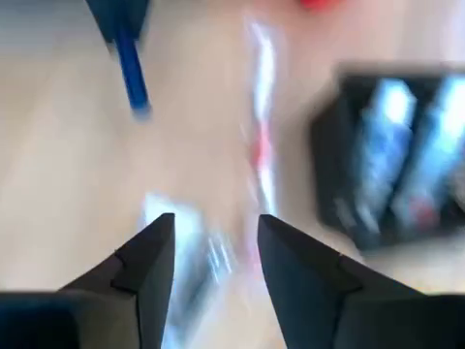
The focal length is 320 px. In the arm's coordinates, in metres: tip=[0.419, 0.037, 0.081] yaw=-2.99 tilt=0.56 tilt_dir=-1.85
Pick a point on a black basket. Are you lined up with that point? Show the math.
Black basket: at (424, 165)
Going straight down, the gripper lands at: (169, 222)
Error right in the picture ≈ 0.180 m
Error up in the picture ≈ 0.039 m
Picture right, in the arm's axes = (cos(yaw), sin(yaw)) = (cos(-2.99), sin(-2.99)) = (-0.989, -0.151)
Picture up, in the arm's axes = (-sin(yaw), cos(yaw)) = (0.151, -0.989)
Move = error right · picture right + error up · picture up = 0.180 · (-0.989, -0.151) + 0.039 · (0.151, -0.989) = (-0.172, -0.066) m
Goal = tip + move = (0.419, 0.037) + (-0.172, -0.066) = (0.247, -0.029) m
Distance to move = √((-0.172)² + (-0.066)²) = 0.184 m
Lined up (within 0.02 m)? 0.184 ≥ 0.02, so no
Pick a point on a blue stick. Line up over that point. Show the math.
Blue stick: at (132, 72)
Going straight down, the gripper lands at: (169, 222)
Error right in the picture ≈ -0.029 m
Error up in the picture ≈ 0.075 m
Picture right, in the arm's axes = (cos(yaw), sin(yaw)) = (cos(-2.99), sin(-2.99)) = (-0.989, -0.151)
Picture up, in the arm's axes = (-sin(yaw), cos(yaw)) = (0.151, -0.989)
Move = error right · picture right + error up · picture up = -0.029 · (-0.989, -0.151) + 0.075 · (0.151, -0.989) = (0.040, -0.070) m
Goal = tip + move = (0.419, 0.037) + (0.040, -0.070) = (0.459, -0.033) m
Distance to move = √(0.040² + (-0.070)²) = 0.081 m
Already lined up (within 0.02 m)? 0.081 ≥ 0.02, so no
